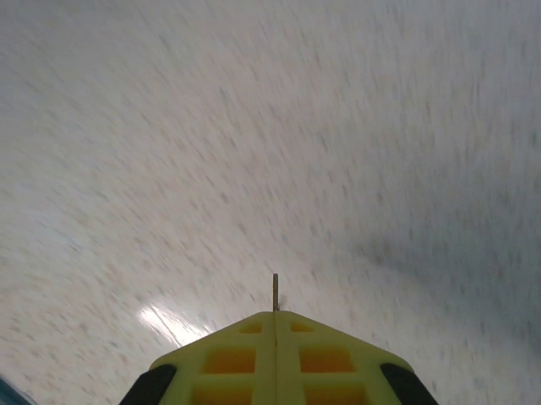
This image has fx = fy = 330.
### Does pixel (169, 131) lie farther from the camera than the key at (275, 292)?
Yep

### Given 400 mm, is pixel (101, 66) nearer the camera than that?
Yep

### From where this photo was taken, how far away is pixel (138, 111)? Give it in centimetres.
25.0

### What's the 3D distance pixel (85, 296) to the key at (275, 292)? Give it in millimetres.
141

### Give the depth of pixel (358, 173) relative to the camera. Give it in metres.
0.200

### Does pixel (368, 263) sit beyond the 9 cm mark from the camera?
Yep

